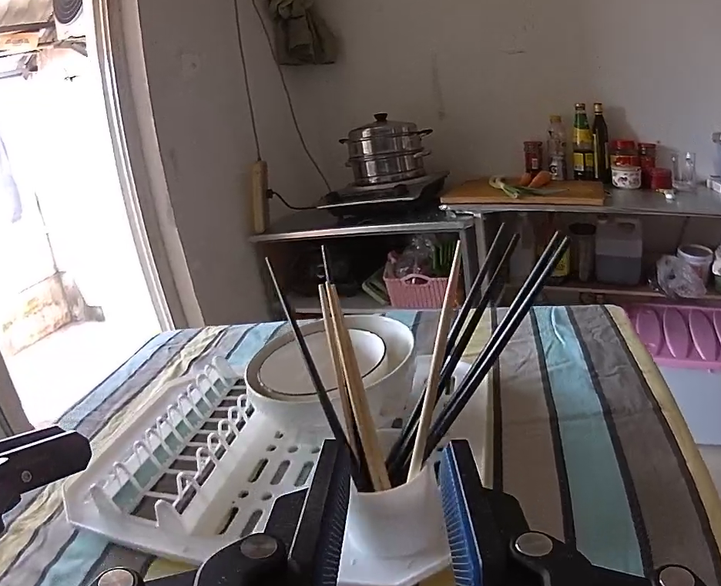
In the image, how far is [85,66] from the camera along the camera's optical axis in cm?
223.4

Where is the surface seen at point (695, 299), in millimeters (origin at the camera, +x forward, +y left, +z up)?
(1231, -1056, 3)

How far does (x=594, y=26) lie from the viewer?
1.233 metres

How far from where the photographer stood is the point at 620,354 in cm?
45.9

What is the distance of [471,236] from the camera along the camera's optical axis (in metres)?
1.224

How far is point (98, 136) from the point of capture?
1227mm

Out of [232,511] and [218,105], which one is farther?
[218,105]

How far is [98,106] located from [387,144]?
0.887 metres

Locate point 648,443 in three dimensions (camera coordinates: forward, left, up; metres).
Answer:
(0.324, -0.237, -0.120)

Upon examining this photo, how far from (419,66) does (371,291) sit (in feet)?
2.706

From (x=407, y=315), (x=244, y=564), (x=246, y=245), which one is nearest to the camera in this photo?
(x=244, y=564)

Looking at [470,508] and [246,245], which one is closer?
[470,508]

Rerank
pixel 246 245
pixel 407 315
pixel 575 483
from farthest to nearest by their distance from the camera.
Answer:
1. pixel 246 245
2. pixel 407 315
3. pixel 575 483

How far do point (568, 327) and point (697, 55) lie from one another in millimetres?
1283

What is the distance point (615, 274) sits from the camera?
1354mm

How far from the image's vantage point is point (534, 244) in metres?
1.456

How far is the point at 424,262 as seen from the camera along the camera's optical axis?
1.350 m

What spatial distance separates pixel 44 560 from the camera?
300 millimetres

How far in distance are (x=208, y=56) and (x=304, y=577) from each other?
5.024ft

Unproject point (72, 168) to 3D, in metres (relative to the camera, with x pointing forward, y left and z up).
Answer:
(2.595, 1.870, 0.841)

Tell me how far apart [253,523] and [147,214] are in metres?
1.150

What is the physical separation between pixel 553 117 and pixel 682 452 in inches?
52.97

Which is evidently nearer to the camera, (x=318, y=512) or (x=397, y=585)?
(x=318, y=512)
